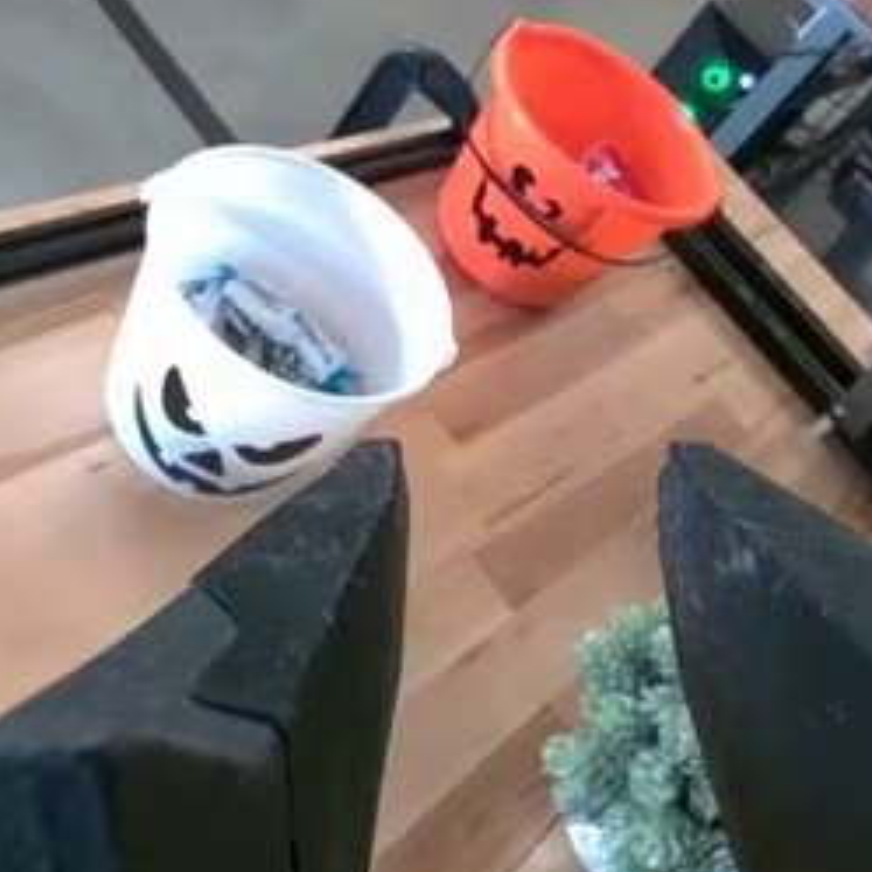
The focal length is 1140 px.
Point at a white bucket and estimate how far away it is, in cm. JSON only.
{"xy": [229, 432], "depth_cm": 49.3}
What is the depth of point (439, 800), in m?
0.509
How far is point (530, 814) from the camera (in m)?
0.529
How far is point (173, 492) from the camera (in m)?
0.540
